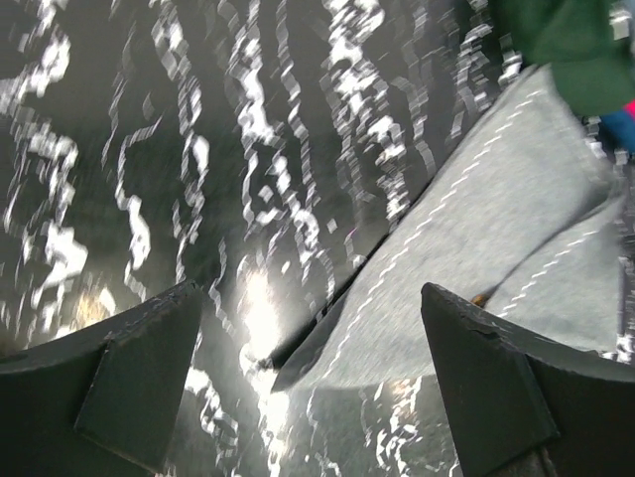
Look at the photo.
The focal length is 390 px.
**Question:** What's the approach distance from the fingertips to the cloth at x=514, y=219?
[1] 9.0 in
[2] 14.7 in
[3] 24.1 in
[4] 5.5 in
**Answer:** 1

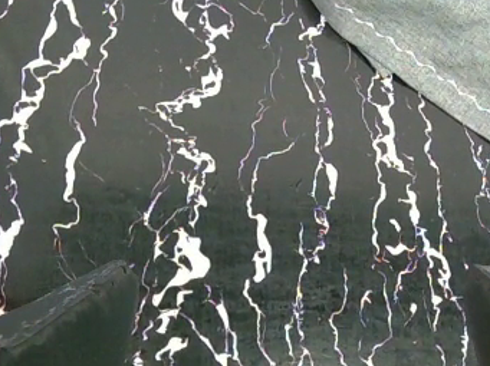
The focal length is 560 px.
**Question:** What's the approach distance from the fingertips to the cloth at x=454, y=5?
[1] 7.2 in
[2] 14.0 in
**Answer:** 2

